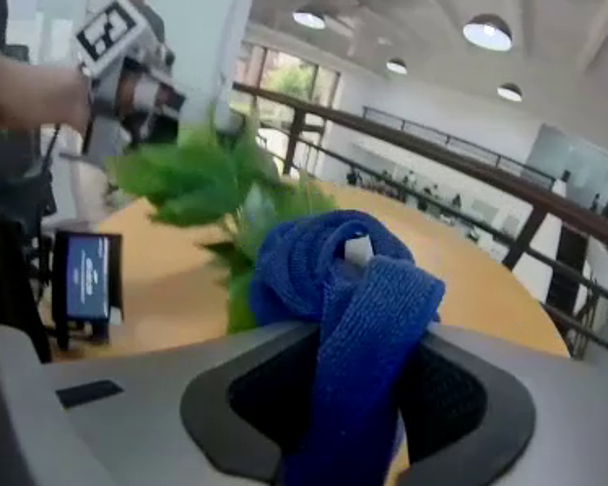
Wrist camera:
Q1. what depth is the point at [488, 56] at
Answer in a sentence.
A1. Looking through the camera, the point at [488, 56] is about 3.64 m away.

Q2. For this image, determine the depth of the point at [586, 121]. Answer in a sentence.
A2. Seen from the camera, the point at [586, 121] lies at a depth of 2.73 m.

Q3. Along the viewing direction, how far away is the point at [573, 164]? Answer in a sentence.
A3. From the look of it, the point at [573, 164] is 3.45 m from the camera.

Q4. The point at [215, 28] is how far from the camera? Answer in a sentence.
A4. The camera sees the point at [215, 28] at a depth of 1.34 m.

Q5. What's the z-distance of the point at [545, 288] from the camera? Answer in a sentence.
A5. From the look of it, the point at [545, 288] is 2.22 m from the camera.

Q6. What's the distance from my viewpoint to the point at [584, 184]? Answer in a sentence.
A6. The range from the camera to the point at [584, 184] is 3.38 m.

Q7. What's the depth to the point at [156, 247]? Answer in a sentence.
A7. The camera depth at the point at [156, 247] is 0.45 m.

